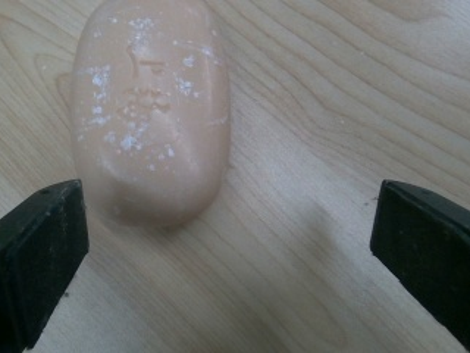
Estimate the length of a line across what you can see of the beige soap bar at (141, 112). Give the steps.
Real span ~ 5.4 cm
Edge pixels: (71, 112), (228, 112)
Span in pixels = 228 - 71 = 157 px
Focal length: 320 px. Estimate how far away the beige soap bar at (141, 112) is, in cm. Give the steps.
Depth = focal length * real span / span in pixels = 320 * 5.4 / 157 = 11.0 cm
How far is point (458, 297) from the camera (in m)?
0.065
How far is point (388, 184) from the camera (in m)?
0.085
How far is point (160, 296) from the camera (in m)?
0.119
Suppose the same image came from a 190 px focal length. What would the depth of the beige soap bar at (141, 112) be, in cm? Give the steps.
Depth = focal length * real span / span in pixels = 190 * 5.4 / 157 = 6.5 cm
